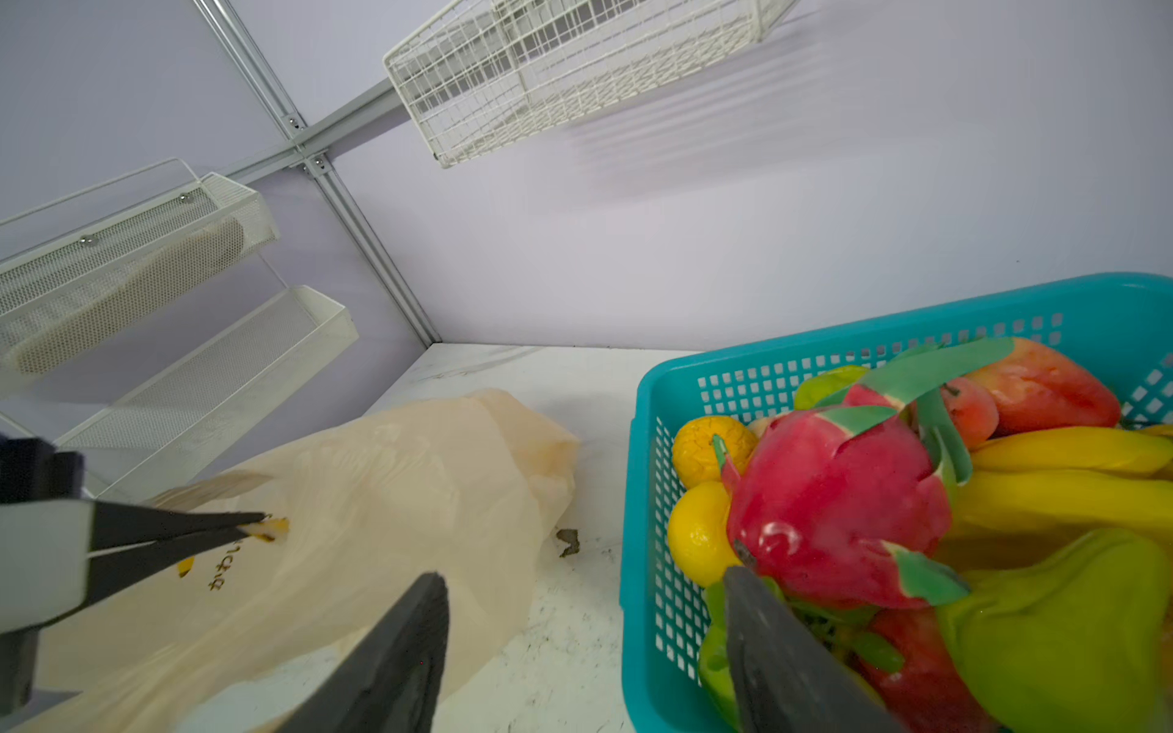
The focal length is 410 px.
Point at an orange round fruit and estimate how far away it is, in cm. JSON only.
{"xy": [701, 448], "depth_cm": 31.9}
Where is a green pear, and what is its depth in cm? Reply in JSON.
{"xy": [1065, 634], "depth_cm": 15.8}
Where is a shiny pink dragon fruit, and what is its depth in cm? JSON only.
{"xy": [831, 501], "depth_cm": 18.6}
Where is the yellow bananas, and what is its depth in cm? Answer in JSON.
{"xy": [1065, 482], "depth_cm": 20.5}
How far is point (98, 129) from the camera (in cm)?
51.8
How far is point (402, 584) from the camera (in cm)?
23.8
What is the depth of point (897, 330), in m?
0.313
